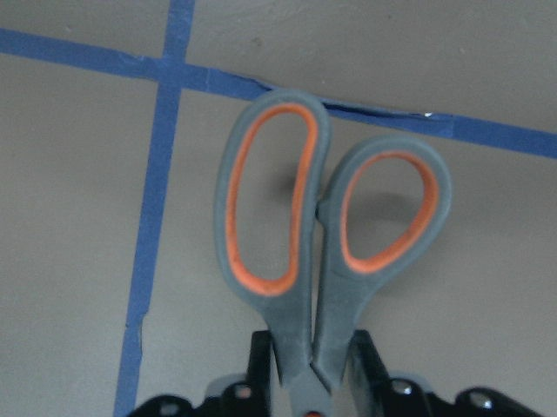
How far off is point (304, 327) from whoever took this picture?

About 6 inches.

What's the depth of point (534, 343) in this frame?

About 7 inches.

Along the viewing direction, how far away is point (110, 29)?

About 7 inches.

